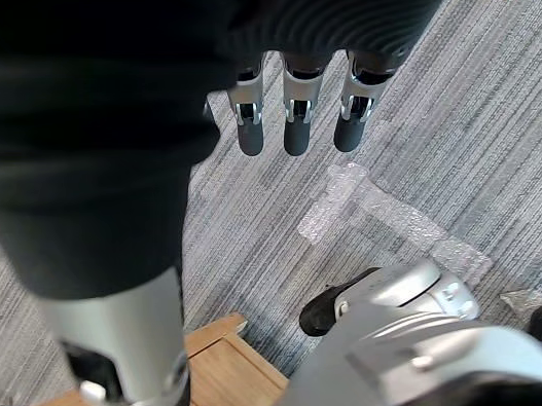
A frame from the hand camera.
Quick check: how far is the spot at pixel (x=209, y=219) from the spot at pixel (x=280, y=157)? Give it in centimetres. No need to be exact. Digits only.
21

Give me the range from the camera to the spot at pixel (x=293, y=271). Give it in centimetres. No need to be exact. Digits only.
66

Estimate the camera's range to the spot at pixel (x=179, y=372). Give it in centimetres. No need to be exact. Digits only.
7

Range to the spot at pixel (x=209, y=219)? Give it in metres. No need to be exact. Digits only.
0.71

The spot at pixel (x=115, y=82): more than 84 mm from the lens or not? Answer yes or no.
No

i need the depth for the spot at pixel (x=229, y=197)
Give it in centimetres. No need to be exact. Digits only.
70

